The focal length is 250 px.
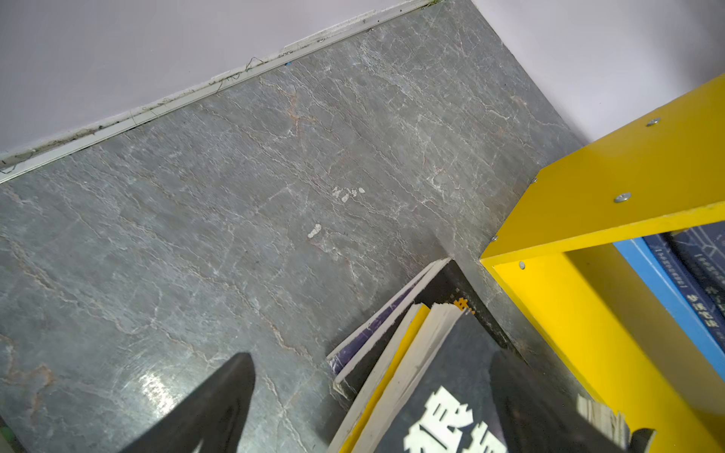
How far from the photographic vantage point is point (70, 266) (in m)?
0.190

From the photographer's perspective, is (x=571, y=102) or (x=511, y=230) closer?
(x=511, y=230)

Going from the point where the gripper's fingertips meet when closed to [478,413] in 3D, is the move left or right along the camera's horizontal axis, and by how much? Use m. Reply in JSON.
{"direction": "right", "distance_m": 0.086}

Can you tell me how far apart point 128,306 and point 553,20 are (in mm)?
664

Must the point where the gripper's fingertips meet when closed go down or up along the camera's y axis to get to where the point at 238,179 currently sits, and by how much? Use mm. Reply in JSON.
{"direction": "up", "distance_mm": 90}

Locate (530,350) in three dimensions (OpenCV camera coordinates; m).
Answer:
(0.196, 0.142, 0.304)

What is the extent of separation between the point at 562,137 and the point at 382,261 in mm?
406

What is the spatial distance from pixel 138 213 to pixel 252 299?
0.116 m

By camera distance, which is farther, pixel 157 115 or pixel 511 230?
pixel 511 230

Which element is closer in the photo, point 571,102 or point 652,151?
point 652,151

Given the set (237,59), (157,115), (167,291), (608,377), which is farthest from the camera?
(608,377)

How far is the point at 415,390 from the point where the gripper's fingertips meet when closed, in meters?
0.104

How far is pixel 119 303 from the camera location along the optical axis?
194 millimetres

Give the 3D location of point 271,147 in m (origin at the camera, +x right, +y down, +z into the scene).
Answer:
(-0.098, -0.074, 0.265)

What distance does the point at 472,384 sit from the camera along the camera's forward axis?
19.2cm

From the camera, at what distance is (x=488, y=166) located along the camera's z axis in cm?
36.3

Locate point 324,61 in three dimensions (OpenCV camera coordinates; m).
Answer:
(-0.052, -0.189, 0.317)

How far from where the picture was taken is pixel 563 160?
1.183 ft

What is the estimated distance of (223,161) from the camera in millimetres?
246

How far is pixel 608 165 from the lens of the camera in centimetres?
26.1

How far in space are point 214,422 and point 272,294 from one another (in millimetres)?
155

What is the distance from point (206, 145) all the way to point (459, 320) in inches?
10.53

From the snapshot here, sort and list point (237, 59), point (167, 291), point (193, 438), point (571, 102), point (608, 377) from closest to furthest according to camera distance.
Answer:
point (193, 438)
point (167, 291)
point (237, 59)
point (608, 377)
point (571, 102)

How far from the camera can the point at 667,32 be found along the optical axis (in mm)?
359

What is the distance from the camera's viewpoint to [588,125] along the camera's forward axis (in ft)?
1.540

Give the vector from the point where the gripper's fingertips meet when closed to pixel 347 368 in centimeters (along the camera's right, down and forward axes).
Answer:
(-1.5, 6.1, 11.6)

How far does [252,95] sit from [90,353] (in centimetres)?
24.6
